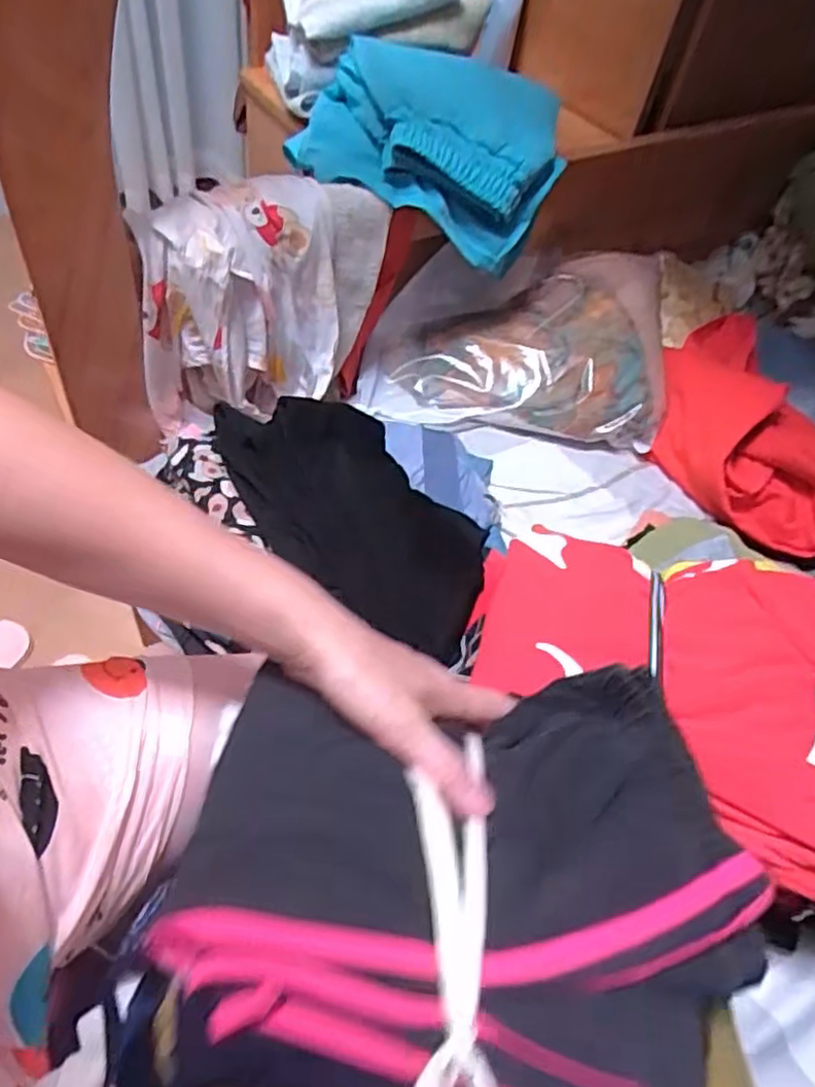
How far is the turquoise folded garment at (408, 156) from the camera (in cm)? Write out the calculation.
Opposite edges: (334, 66), (552, 188)
True span: about 27.0 cm
Apparent span = sqrt((552 - 334)^2 + (188 - 66)^2) = 250 px
Focal length: about 700 px
Distance from the camera = focal length * true span / apparent span = 700 * 27.0 / 250 = 75.6 cm
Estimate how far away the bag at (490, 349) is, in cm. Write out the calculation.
Opposite edges: (368, 342), (664, 379)
True span: about 36.2 cm
Apparent span = sqrt((664 - 368)^2 + (379 - 342)^2) = 298 px
Distance from the camera = focal length * true span / apparent span = 700 * 36.2 / 298 = 85.0 cm
